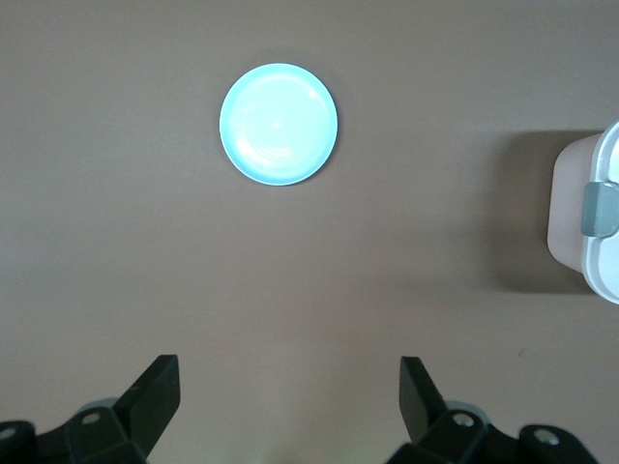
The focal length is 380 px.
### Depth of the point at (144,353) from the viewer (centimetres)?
Maybe 67.0 centimetres.

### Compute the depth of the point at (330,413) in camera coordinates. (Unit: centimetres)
The point at (330,413) sits about 66.3 centimetres away.

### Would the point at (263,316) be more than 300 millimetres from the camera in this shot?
Yes.

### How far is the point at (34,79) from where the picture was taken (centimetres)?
61.5 centimetres from the camera.

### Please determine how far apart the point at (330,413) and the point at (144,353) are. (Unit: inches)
Around 13.8 inches.

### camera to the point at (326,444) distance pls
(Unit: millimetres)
Close to 672 millimetres.

